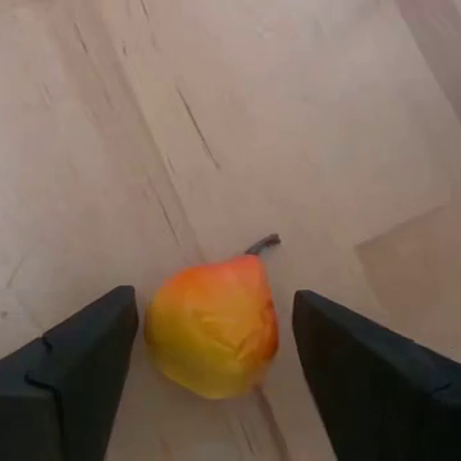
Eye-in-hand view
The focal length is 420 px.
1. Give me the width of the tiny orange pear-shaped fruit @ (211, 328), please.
30 millimetres
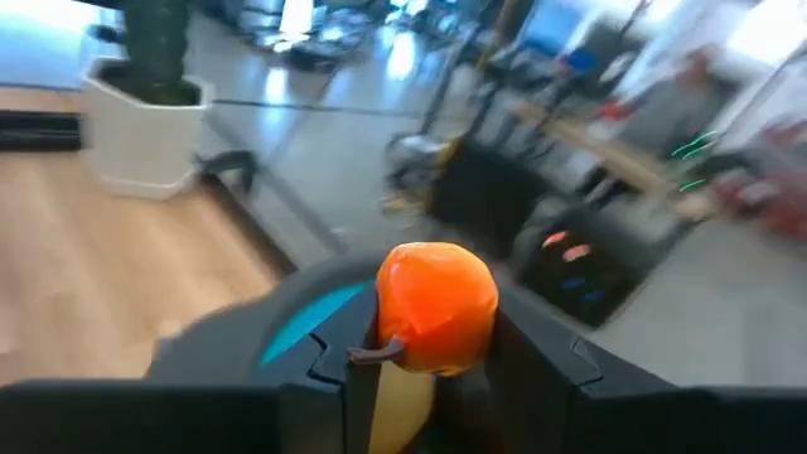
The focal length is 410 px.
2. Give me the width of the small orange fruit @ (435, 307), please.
26 millimetres
